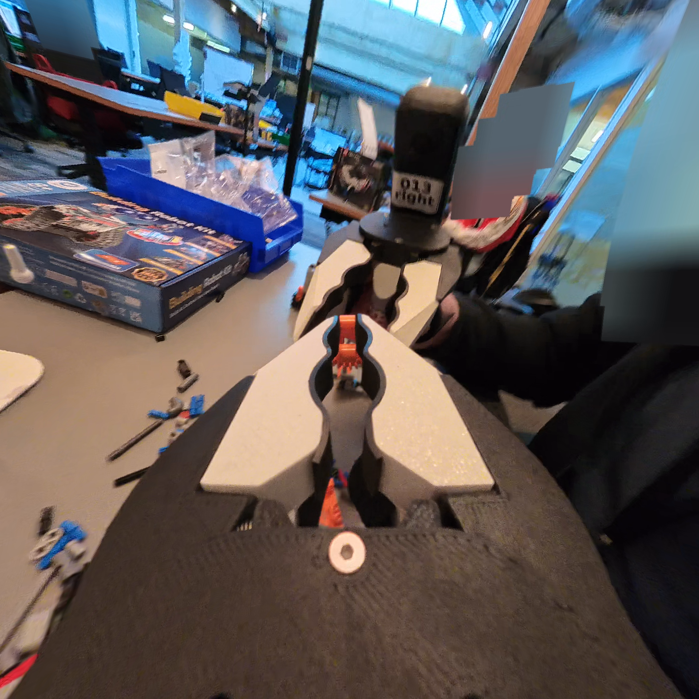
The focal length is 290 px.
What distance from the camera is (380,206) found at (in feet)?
5.792

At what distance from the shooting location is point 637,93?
285.7 centimetres

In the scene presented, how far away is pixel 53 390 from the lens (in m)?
0.245

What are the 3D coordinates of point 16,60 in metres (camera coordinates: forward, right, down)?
(2.344, -2.664, -2.306)

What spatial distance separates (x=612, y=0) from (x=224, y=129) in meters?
4.126

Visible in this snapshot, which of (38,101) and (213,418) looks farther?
(38,101)

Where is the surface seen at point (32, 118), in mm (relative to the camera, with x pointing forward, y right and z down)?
(2703, -2921, -2126)

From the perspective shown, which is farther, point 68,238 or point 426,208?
point 68,238

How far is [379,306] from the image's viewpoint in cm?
25.3

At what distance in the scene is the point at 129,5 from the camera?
16.038 feet

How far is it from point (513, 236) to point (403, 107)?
1957 mm

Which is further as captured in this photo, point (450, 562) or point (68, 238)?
point (68, 238)

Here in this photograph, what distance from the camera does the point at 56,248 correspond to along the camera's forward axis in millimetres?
306

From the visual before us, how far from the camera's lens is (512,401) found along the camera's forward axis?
48.9cm

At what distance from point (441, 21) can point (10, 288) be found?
23.427 ft

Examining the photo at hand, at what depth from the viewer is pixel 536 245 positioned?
3.664 metres

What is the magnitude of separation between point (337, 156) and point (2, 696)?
7.059 feet
